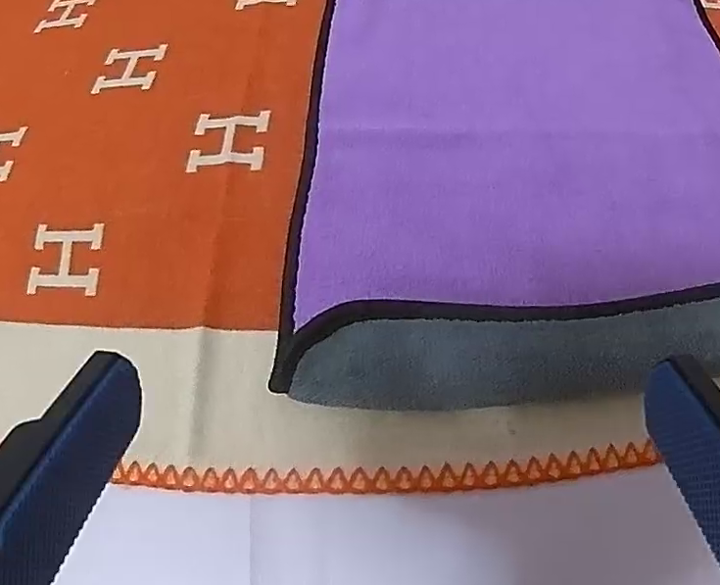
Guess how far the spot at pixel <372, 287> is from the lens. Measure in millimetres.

about 293 millimeters

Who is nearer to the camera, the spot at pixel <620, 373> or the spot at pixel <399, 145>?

the spot at pixel <620, 373>

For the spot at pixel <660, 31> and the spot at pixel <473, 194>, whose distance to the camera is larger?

the spot at pixel <660, 31>

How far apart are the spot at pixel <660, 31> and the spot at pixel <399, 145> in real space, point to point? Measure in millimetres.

about 223 millimeters

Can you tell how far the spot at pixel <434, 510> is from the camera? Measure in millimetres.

about 250 millimeters

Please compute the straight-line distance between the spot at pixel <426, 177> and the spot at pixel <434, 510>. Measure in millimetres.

about 172 millimeters

